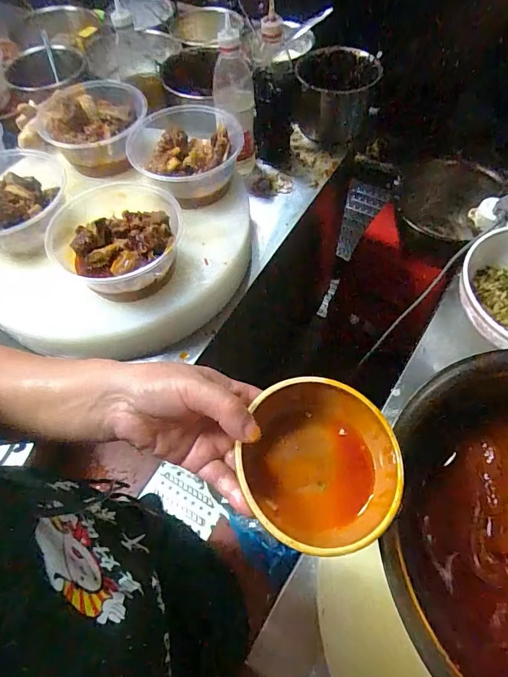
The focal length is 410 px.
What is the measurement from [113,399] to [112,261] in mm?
300

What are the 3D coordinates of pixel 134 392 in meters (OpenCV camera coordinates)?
(-0.083, 0.038, 0.286)

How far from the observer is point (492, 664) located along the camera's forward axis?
1.131ft

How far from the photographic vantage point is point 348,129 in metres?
0.84

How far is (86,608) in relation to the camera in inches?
10.73

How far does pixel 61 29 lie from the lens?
2.948ft

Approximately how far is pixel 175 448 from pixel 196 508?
1049 mm

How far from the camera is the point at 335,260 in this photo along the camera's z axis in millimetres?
1248

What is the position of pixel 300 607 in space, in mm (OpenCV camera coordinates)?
(50, 287, 441)

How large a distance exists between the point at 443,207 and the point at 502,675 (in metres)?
0.93

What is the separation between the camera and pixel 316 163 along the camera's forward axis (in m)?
0.81

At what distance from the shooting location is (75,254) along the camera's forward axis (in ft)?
1.77

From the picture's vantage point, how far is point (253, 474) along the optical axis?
0.990ft

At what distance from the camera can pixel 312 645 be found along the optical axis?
421 millimetres

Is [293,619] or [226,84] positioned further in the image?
[226,84]

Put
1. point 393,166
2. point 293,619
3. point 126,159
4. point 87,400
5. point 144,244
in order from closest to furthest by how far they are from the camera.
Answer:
point 87,400, point 293,619, point 144,244, point 126,159, point 393,166

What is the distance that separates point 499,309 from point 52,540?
22.70 inches

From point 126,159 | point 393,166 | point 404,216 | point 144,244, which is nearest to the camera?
point 144,244

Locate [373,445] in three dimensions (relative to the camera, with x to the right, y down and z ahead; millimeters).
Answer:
(92, 82, 316)

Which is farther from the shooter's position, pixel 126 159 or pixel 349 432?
pixel 126 159

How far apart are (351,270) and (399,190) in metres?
0.28

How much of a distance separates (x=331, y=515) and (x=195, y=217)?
0.48 meters

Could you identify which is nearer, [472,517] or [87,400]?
[87,400]
